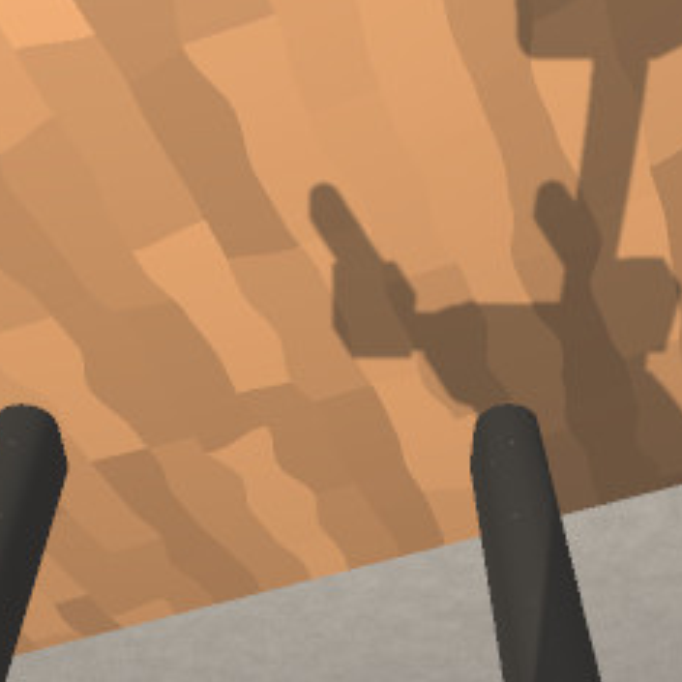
Determine the distance from the surface at (390, 13) to the surface at (547, 346). Answer in centimeters. Digits only.
Answer: 18
How far are the surface at (341, 628) and the surface at (349, 239) from each other (centimeters)? Digits only.
Answer: 197
Check if the surface at (326, 486) is closer to camera than the surface at (547, 346).
Answer: no
the surface at (192, 459) or the surface at (390, 13) nearer to camera
Answer: surface at (390, 13)
What's the camera depth reading for the surface at (230, 53) (centimeters)? Digits only.
Answer: 28
